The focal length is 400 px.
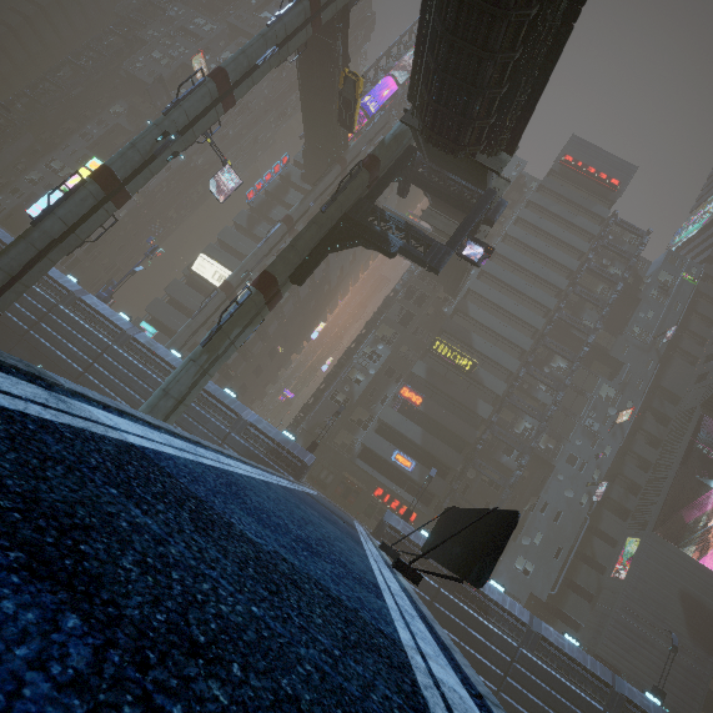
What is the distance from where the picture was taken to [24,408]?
2290 millimetres

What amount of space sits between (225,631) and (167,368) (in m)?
32.9

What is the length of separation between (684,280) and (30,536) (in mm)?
64456

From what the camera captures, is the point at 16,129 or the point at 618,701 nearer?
the point at 618,701

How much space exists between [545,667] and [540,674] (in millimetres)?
545

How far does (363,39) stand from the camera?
78.6 m

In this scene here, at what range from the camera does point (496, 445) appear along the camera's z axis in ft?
137

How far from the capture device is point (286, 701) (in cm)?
131

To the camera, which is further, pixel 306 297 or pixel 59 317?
pixel 306 297

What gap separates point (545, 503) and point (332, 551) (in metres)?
41.5

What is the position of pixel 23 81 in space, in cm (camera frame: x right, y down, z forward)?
(-5580, -4586, 6904)

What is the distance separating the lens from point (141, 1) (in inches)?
2557

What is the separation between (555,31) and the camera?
1459 cm

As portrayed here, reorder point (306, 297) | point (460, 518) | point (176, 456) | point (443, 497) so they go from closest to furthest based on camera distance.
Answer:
point (176, 456) < point (460, 518) < point (443, 497) < point (306, 297)

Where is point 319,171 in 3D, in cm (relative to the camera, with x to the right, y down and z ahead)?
(-439, -2174, 4804)

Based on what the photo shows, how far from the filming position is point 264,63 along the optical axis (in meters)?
26.0

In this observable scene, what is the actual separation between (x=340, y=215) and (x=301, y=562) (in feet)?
67.2

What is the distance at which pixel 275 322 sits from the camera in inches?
1867

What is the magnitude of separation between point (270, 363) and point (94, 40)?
5441 cm

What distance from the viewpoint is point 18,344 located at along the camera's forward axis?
3140cm

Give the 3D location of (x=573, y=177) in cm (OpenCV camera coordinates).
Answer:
(2729, -2230, 5070)

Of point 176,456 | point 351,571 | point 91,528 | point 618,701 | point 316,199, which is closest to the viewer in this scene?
point 91,528
